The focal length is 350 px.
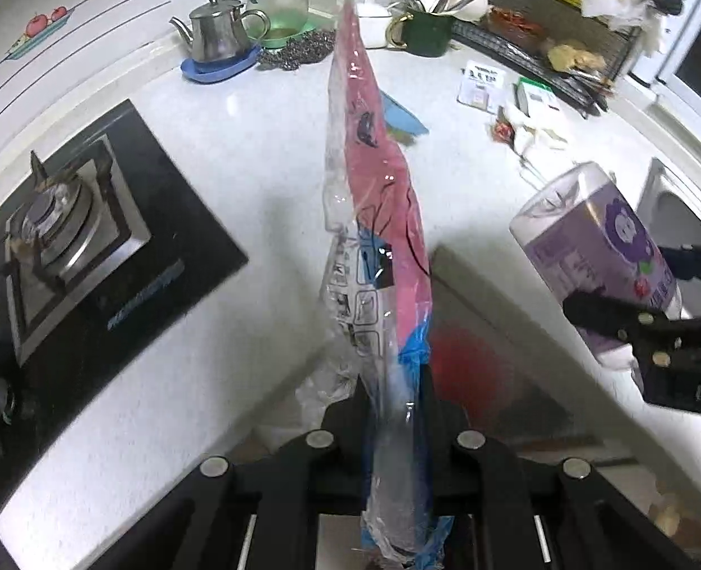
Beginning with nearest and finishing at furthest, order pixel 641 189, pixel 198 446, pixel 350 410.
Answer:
pixel 350 410
pixel 198 446
pixel 641 189

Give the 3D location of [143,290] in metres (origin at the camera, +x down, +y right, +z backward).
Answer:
(0.005, -0.175, -0.251)

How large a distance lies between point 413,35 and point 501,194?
321mm

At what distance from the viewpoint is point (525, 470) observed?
66 mm

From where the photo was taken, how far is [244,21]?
39.3 cm

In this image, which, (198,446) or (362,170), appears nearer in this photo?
(362,170)

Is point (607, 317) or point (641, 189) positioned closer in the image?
point (607, 317)

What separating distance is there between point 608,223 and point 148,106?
1.790ft

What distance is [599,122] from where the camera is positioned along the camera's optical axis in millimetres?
412

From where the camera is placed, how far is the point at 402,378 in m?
0.101

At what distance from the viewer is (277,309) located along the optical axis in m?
0.252

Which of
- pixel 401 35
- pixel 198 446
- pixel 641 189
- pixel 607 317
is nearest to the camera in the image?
pixel 607 317

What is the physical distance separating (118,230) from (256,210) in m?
0.144

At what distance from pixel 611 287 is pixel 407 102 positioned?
34.9 centimetres

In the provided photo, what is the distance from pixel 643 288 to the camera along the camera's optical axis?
0.122 meters

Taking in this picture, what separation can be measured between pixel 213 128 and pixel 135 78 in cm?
24.3

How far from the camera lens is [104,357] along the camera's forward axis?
0.223 metres

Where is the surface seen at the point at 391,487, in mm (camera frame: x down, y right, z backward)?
(60, 11, -88)

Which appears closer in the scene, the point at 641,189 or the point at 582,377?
the point at 582,377

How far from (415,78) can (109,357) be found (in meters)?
0.488

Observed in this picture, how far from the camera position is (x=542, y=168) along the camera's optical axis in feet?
1.109

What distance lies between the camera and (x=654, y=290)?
121 millimetres

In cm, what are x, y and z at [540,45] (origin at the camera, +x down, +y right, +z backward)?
(-42.0, 31.4, -41.7)
